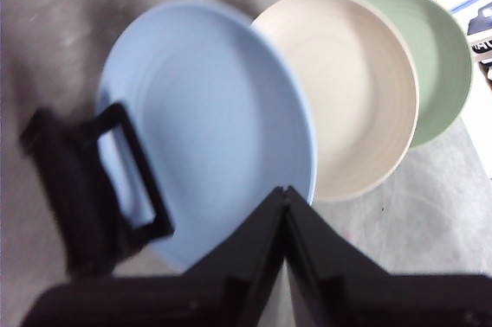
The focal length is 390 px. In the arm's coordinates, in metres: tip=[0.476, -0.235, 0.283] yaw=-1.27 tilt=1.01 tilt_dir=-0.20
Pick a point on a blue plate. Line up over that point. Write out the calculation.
Blue plate: at (210, 97)
Spot straight below the gripper: (78, 283)
Offset right in the image ≈ 0.039 m
Offset up in the image ≈ 0.127 m
Image right, in the arm's axes = (cos(yaw), sin(yaw)) = (cos(-1.27), sin(-1.27)) = (0.296, -0.955)
Image up, in the arm's axes = (-sin(yaw), cos(yaw)) = (0.955, 0.296)
Move = offset right · image right + offset up · image up = 0.039 · (0.296, -0.955) + 0.127 · (0.955, 0.296) = (0.133, 0.000) m
New position = tip + move = (0.476, -0.235) + (0.133, 0.000) = (0.609, -0.235) m
Length of the move = √(0.133² + 0.000²) = 0.133 m
Lined up to begin with (within 0.02 m)? 0.133 ≥ 0.02, so no
